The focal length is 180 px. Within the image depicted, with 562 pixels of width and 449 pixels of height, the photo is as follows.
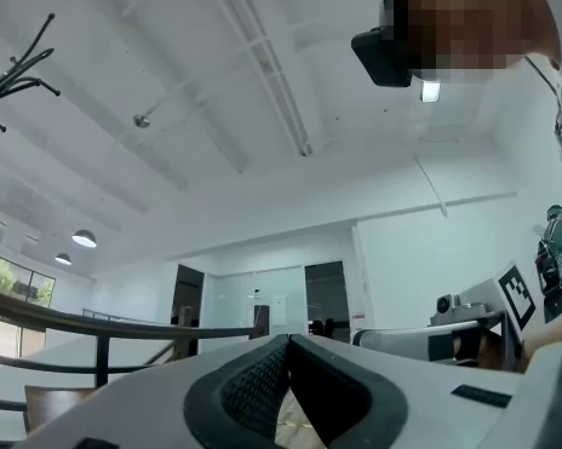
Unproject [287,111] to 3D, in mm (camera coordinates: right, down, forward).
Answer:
(90, -1767, 2680)

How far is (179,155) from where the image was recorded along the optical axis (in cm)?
360.7

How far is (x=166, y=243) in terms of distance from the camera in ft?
12.712

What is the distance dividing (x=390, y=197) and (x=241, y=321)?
15.570 feet

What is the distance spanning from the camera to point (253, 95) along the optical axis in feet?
8.710

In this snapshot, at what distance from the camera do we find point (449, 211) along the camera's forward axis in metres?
2.071

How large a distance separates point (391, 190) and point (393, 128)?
1.346m

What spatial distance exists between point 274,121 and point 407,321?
11.950ft

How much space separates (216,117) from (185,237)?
242.6 centimetres

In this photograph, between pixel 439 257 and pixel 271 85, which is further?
pixel 271 85

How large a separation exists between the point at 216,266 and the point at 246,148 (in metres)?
3.832

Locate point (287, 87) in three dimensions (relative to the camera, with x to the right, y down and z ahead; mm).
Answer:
(76, -1942, 2321)

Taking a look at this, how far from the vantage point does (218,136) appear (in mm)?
3251

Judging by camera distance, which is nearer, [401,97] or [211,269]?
[401,97]

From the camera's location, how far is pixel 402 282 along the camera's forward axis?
195.1cm

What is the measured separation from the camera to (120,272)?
177.92 inches

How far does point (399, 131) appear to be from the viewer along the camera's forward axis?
2.841 meters

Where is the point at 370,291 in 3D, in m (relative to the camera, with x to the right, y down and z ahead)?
(1.123, 0.823, 2.048)

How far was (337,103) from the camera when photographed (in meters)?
2.653

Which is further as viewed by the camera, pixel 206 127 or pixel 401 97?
pixel 206 127

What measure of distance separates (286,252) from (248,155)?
108.31 inches

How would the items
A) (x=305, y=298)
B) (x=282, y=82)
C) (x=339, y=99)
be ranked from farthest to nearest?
1. (x=305, y=298)
2. (x=339, y=99)
3. (x=282, y=82)

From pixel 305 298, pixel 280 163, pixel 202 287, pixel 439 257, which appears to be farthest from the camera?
pixel 202 287
